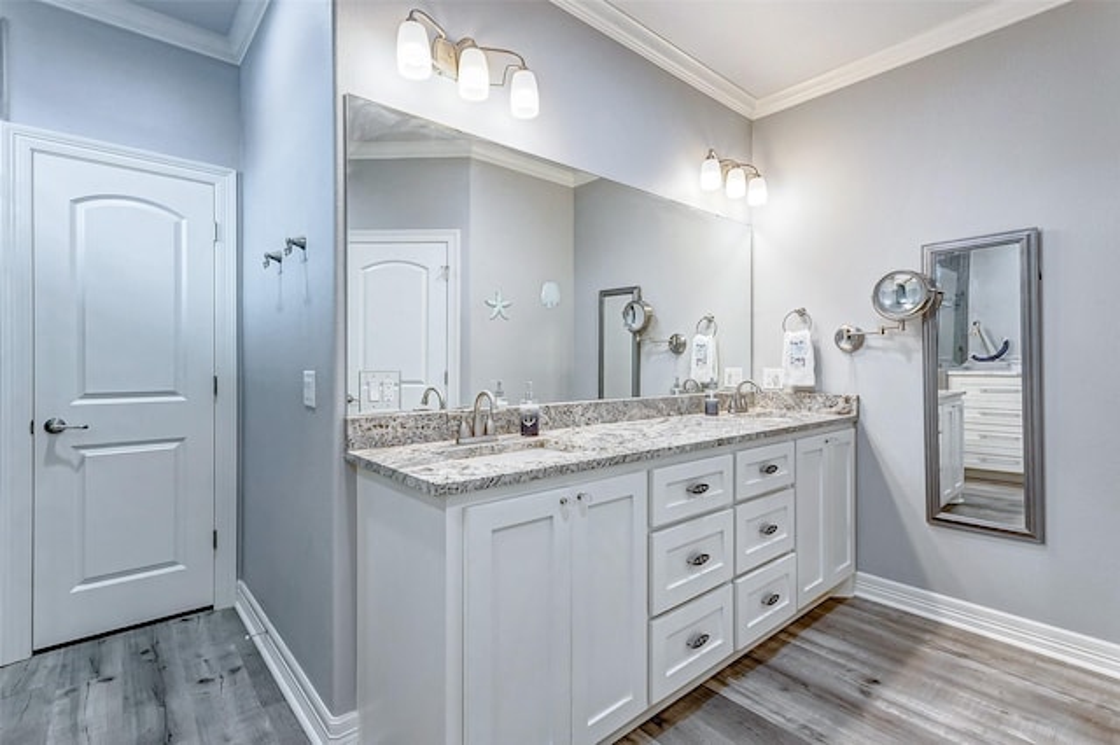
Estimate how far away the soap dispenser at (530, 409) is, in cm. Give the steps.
Edges: (530, 382), (530, 437)
Actual span ~ 20.3 cm
Span in the image = 437 - 382 = 55 px
Focal length ~ 540 px
Distance from the camera = focal length * actual span / span in the image = 540 * 20.3 / 55 = 199.3 cm
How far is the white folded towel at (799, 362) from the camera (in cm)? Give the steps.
Edges: (797, 329), (800, 388)
Actual span ~ 31.1 cm
Span in the image = sqrt((800 - 797)**2 + (388 - 329)**2) = 59 px
Distance from the camera = focal length * actual span / span in the image = 540 * 31.1 / 59 = 284.6 cm
